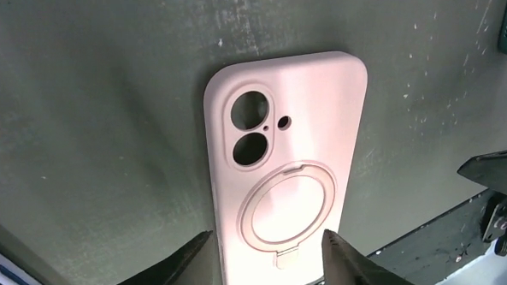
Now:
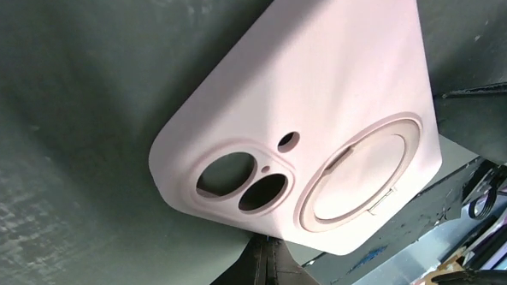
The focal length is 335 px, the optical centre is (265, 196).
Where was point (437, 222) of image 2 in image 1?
[459, 259]
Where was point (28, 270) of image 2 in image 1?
[111, 243]
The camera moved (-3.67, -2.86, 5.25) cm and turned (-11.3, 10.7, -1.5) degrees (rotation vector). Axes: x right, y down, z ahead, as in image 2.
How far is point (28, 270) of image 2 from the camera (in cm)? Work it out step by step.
In image 1: (111, 243)
Lens distortion: small
Corrected for the turn = (111, 243) rotated by (11.3, -10.7, 1.5) degrees = (28, 173)
Disparity in y = 173 − 270 = -97 px
Pixels from centre = 173 − 196 = -23 px
Depth = (focal length × move down − pixels from centre × move ahead) ÷ disparity = (335 × (-2.86) − (-23) × 5.25) ÷ (-97) = (-958.1 − (-120.75)) ÷ (-97) = -837.35 ÷ (-97) = 8.6 cm
